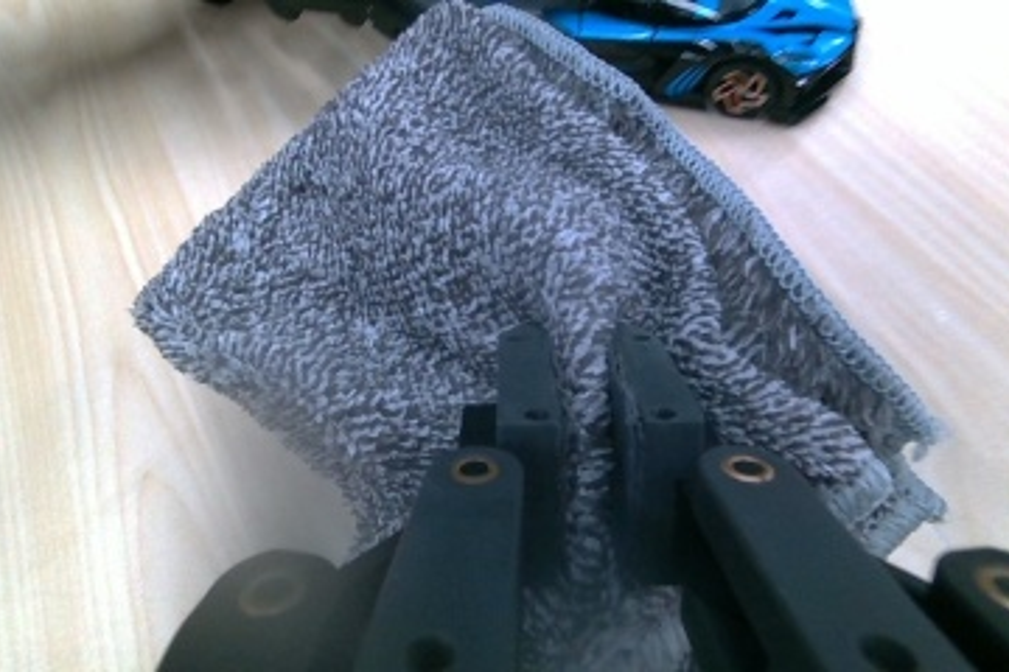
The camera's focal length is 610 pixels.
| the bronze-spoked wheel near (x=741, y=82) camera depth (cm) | 19.2 |
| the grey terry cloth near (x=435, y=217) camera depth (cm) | 11.8 |
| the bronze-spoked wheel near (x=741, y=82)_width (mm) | 22 |
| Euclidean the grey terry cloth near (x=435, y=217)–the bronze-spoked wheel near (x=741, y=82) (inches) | 5.0 |
